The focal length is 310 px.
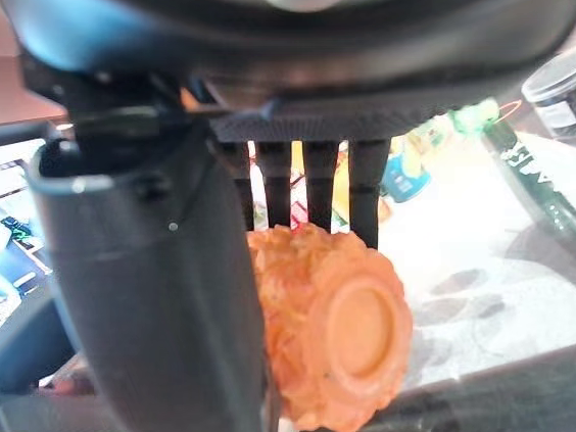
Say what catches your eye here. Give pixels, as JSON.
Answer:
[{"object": "pineapple", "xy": [357, 330]}]

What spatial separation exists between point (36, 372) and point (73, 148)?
100 mm

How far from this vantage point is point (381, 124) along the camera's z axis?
7.3cm

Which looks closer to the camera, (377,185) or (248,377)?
(248,377)

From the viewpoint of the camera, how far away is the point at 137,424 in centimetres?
6.1

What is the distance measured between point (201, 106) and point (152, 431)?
65 mm

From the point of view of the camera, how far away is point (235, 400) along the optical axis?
6.4 centimetres

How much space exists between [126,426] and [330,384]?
5.4 cm

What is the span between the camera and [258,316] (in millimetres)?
71

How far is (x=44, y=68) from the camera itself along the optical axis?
51 millimetres

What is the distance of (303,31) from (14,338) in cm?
13.8

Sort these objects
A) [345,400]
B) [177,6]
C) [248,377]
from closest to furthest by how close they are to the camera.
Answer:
[177,6] < [248,377] < [345,400]

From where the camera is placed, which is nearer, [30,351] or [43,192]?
[43,192]

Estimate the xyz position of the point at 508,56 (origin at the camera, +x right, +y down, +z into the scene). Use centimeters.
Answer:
(3.6, -2.6, 5.2)

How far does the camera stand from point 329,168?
0.141 m

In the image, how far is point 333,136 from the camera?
8.0 cm

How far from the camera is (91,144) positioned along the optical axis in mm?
50

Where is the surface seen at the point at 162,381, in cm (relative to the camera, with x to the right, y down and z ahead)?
(-2.4, 3.2, 5.8)
